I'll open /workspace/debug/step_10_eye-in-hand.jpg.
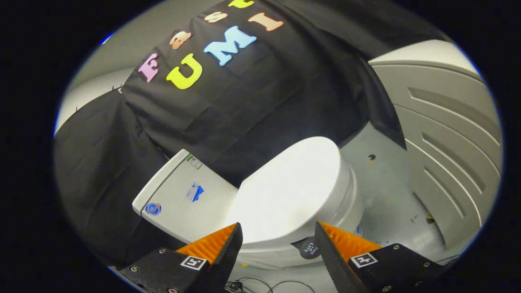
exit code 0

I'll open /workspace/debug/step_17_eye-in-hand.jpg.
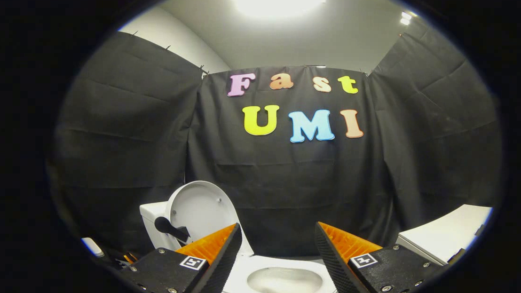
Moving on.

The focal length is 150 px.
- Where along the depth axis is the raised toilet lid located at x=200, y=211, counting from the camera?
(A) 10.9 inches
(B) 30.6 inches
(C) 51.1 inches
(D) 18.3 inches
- (D) 18.3 inches
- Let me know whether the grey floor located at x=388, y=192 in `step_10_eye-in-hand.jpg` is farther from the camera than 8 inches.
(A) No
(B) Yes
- (B) Yes
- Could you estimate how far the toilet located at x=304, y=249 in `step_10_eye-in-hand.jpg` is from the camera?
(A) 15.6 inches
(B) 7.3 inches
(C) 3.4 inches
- (B) 7.3 inches
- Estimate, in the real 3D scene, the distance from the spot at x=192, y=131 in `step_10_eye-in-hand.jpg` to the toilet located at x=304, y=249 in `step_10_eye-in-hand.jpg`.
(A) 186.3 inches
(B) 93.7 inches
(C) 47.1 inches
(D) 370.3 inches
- (C) 47.1 inches
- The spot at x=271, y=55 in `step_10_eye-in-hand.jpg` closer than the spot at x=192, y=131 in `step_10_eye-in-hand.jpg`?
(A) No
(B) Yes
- (B) Yes
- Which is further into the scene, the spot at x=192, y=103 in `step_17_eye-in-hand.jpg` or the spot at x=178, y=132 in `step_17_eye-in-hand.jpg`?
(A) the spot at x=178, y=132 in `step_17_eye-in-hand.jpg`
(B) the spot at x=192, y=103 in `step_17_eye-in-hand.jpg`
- (B) the spot at x=192, y=103 in `step_17_eye-in-hand.jpg`
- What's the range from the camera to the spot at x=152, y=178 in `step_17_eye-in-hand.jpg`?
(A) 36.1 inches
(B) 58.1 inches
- (A) 36.1 inches
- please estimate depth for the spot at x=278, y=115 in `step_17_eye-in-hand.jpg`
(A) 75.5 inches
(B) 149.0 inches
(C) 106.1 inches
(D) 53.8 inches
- (D) 53.8 inches
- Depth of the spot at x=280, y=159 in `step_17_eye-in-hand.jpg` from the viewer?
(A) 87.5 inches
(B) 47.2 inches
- (B) 47.2 inches
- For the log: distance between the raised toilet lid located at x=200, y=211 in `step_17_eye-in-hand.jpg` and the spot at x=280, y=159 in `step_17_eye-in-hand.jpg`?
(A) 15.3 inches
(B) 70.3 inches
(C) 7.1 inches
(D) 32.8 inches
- (D) 32.8 inches
